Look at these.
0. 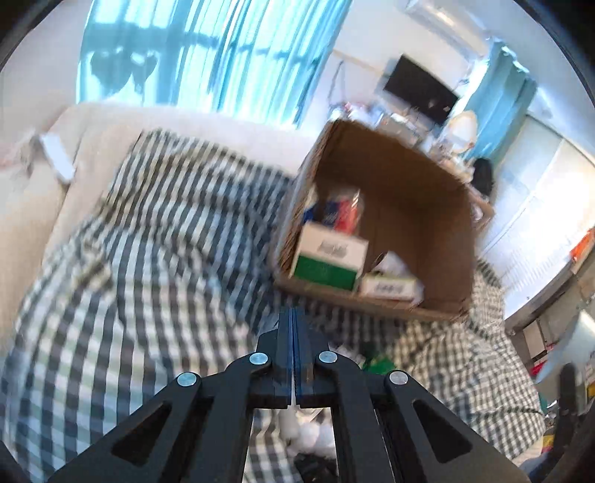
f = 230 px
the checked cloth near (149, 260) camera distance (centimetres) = 22.2
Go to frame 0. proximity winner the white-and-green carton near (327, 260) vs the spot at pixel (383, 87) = white-and-green carton near (327, 260)
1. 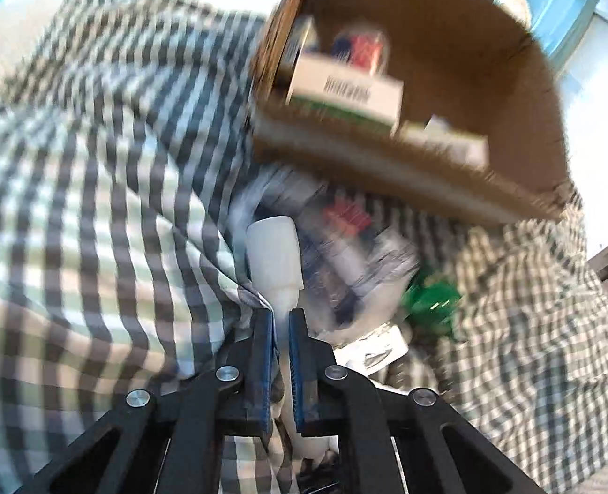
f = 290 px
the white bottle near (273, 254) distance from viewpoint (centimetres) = 14.0
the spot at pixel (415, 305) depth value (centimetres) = 20.3
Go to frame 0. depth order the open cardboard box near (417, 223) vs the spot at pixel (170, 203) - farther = open cardboard box near (417, 223)
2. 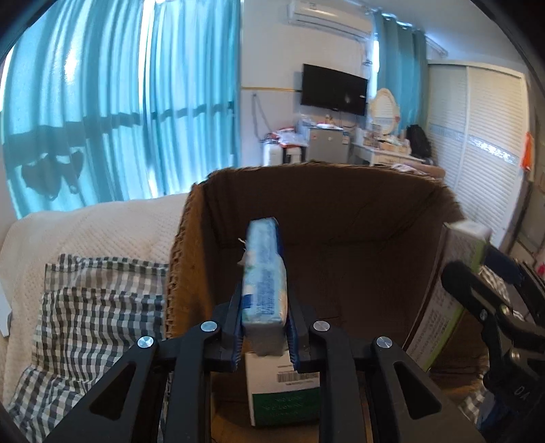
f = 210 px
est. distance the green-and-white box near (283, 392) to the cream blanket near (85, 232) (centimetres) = 43.9
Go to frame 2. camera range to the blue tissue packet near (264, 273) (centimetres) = 9.8
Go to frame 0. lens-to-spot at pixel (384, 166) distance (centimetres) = 32.7
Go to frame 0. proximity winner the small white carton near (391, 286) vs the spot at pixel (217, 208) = small white carton near (391, 286)
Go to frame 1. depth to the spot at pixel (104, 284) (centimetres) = 10.5
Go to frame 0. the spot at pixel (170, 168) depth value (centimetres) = 32.0
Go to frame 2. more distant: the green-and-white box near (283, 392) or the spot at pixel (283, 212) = spot at pixel (283, 212)
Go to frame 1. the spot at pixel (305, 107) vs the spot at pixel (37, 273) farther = spot at pixel (305, 107)
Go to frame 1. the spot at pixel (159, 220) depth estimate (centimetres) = 15.1
